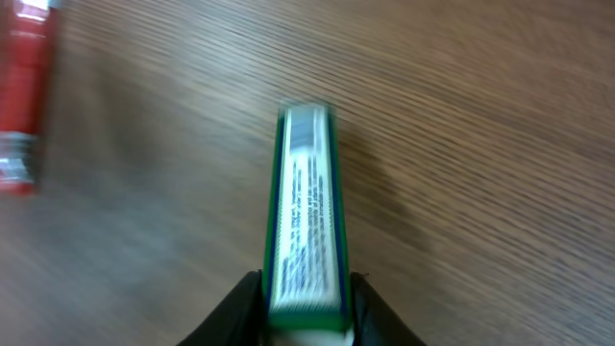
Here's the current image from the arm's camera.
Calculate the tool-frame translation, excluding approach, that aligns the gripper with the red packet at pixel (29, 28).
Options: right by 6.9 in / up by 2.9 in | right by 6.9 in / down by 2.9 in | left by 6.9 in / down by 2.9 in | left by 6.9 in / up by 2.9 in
left by 6.9 in / up by 2.9 in
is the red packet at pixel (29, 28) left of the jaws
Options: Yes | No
Yes
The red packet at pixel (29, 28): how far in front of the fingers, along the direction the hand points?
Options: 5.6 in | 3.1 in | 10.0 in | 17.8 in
5.6 in
